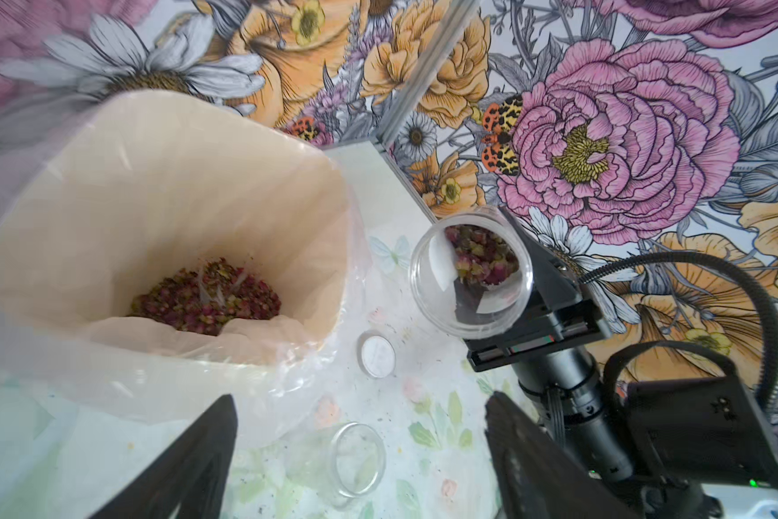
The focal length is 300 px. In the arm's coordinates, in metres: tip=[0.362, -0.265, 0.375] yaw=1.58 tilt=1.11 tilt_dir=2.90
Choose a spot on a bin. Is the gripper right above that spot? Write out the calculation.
Bin: pixel (164, 138)
Where the gripper would land: (273, 436)
Offset right in the picture: about -0.133 m
Offset up in the picture: about 0.216 m
Picture right, in the arm's axes = (cos(yaw), sin(yaw)) = (cos(1.58), sin(1.58)) = (-0.009, 1.000)
Picture up, in the arm's axes = (-sin(yaw), cos(yaw)) = (-1.000, -0.009)
Move = offset right * picture right + offset up * picture up = -0.133 * (-0.009, 1.000) + 0.216 * (-1.000, -0.009) = (-0.215, -0.135) m
Target = tip + move = (0.362, -0.265) + (-0.215, -0.135) = (0.147, -0.400) m
Length of the move = sqrt((-0.215)^2 + (-0.135)^2) = 0.254 m
Lined up (within 0.02 m)? 0.254 >= 0.02, so no
